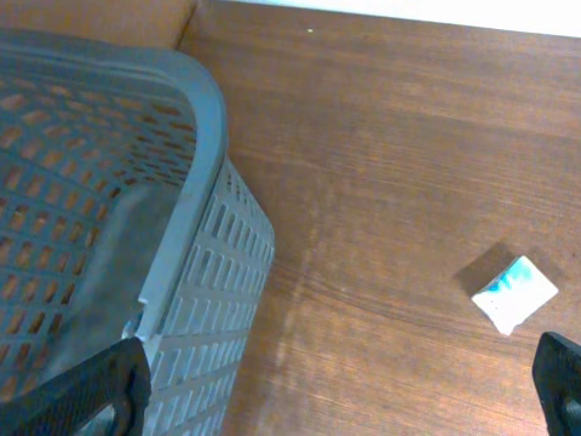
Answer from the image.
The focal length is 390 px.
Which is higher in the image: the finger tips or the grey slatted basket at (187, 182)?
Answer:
The grey slatted basket at (187, 182)
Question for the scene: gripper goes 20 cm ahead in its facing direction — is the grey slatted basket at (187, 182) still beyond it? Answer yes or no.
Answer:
No
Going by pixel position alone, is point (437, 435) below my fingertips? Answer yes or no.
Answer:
Yes
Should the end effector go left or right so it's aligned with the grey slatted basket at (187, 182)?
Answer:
Left
